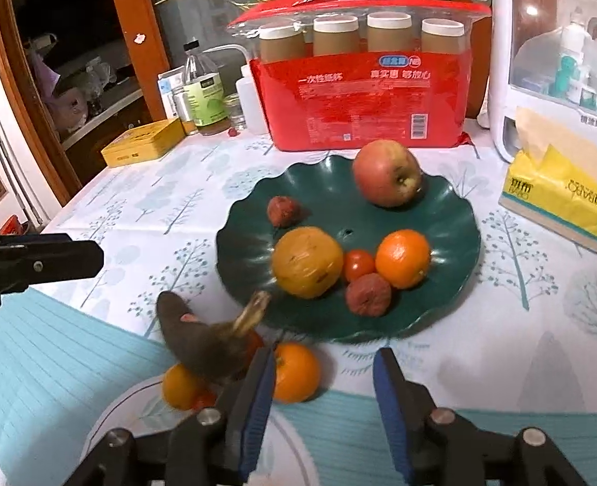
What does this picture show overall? A gripper reaches over a cloth-covered table holding a dark green scalloped plate of fruit, with more fruit on a second plate and packaged goods behind.
Depth check: is the small tomato seen at (x=357, y=263) in front of the apple seen at (x=386, y=172) from the camera's point of view? Answer yes or no. Yes
Check whether the distance from the camera to the point seen at (x=307, y=261) is below 45 centimetres. Answer yes or no. Yes
Depth-wise, the blackened banana seen at (x=200, y=340) or the dark green scalloped plate seen at (x=456, y=227): which comes first? The blackened banana
What's the range from the camera to point (x=390, y=466)? Round it. 15 centimetres
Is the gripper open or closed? The gripper is open, with its two fingers apart.
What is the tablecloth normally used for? Covering and protecting a table
